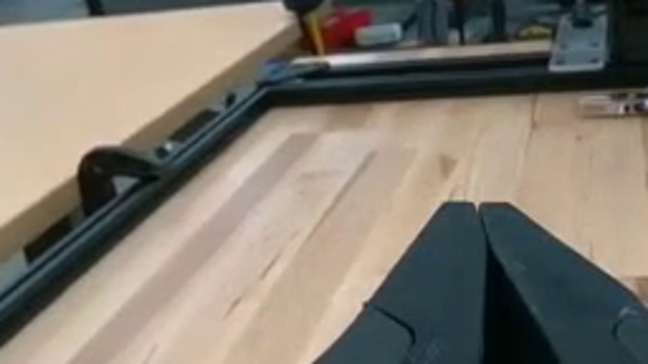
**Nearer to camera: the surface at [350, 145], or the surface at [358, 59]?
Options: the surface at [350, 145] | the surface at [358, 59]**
the surface at [350, 145]

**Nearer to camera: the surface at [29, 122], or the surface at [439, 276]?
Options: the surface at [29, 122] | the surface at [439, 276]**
the surface at [439, 276]

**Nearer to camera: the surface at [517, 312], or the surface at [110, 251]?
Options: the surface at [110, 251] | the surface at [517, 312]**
the surface at [517, 312]

